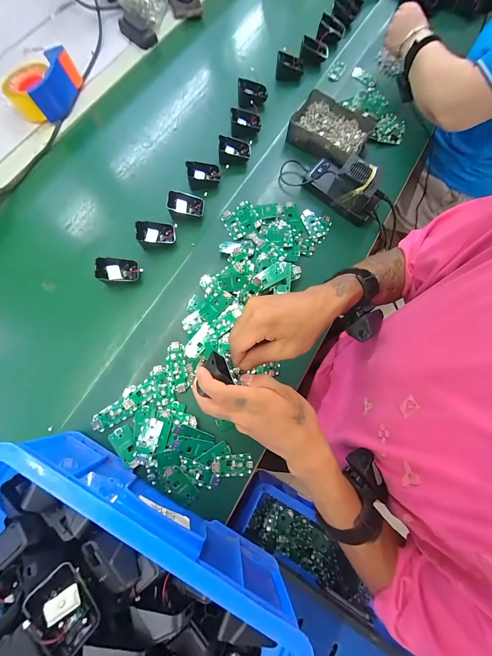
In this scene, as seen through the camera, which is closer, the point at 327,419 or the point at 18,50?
the point at 327,419

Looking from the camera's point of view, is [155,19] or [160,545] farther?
[155,19]

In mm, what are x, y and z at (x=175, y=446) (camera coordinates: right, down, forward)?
(-109, 183, 403)

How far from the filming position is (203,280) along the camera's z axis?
479mm

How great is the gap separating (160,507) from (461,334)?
1.393ft

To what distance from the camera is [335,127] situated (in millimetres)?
574

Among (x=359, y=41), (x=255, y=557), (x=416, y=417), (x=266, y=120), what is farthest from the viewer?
(x=359, y=41)

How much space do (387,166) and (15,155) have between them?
86.5 cm

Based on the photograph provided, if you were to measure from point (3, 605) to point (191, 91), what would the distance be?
92.2 centimetres

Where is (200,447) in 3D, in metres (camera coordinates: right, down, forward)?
(-0.072, 0.190, 0.410)

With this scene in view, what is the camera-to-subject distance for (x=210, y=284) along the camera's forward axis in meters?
0.470

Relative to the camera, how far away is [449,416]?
0.220m

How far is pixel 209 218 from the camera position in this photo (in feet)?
1.697

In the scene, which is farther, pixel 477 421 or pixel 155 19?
pixel 155 19

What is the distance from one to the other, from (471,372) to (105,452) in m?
0.465

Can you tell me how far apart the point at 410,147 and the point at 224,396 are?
2.459ft

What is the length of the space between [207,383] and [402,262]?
0.317m

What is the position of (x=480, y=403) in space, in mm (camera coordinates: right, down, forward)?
(183, 59, 202)

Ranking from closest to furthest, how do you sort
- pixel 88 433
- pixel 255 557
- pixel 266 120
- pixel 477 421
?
pixel 477 421
pixel 255 557
pixel 88 433
pixel 266 120

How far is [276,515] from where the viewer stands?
659mm

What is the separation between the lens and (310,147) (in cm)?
56.0

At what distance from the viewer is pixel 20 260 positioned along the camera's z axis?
2.736 ft

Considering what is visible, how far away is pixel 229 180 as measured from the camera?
565 millimetres
